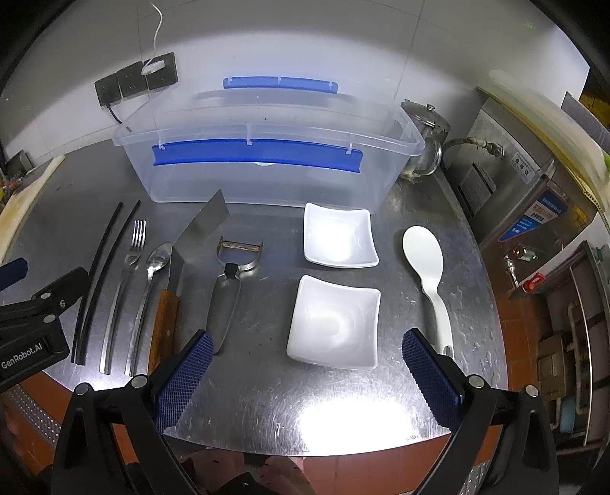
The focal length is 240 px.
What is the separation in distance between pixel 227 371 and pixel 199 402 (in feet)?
0.15

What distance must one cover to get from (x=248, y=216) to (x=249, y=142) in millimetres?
105

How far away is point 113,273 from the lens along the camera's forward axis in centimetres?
24.5

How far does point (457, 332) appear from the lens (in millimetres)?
250

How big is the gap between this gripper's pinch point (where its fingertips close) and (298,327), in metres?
0.10

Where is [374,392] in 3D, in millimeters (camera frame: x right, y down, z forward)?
(74, 136, 209)

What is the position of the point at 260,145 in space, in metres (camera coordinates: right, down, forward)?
(-0.044, -0.121, 0.221)

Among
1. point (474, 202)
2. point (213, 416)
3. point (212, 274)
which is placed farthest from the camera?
point (474, 202)

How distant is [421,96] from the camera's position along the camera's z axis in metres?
0.38

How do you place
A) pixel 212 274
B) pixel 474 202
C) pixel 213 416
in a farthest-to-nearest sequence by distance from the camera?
1. pixel 474 202
2. pixel 212 274
3. pixel 213 416

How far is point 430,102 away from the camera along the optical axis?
0.39m

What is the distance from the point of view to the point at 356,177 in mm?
262

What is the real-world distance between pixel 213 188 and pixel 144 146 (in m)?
0.11

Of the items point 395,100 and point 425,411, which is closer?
point 425,411

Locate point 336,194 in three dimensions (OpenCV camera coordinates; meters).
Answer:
(0.042, -0.086, 0.291)

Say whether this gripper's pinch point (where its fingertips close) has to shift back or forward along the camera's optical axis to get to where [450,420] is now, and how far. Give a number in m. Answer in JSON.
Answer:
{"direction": "back", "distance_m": 0.074}

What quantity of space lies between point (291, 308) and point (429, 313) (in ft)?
0.57

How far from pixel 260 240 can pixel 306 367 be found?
0.16 metres

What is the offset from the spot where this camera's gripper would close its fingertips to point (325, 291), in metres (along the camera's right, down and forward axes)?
(0.022, -0.006, 0.110)

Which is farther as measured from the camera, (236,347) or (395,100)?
(395,100)

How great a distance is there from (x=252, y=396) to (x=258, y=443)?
51mm

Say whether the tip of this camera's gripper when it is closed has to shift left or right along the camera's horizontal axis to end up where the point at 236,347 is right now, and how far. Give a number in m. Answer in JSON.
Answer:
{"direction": "left", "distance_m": 0.069}

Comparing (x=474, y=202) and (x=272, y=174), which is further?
(x=474, y=202)

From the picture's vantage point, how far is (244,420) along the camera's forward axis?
18.4 cm

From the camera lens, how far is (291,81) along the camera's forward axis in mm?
380

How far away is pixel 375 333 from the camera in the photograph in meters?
0.22

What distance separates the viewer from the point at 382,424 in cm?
19.1
